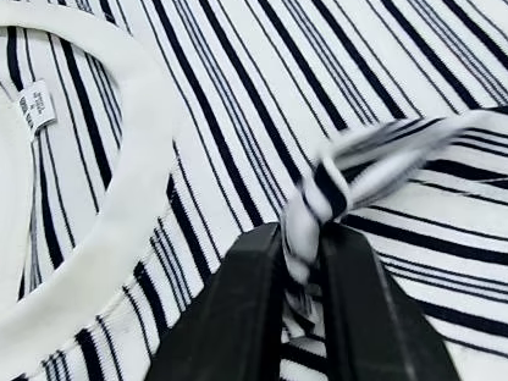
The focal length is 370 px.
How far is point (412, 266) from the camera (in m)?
0.095
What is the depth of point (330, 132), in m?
0.116
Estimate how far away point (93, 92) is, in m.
0.137
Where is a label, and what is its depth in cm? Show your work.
Location: (38, 112)
Edges: (23, 114), (51, 100)
Apparent size = sqrt((51 - 23)^2 + (114 - 100)^2) = 31 px
Real size: about 1.2 cm
Depth = focal length * real size / apparent size = 370 * 1.2 / 31 = 14.3 cm
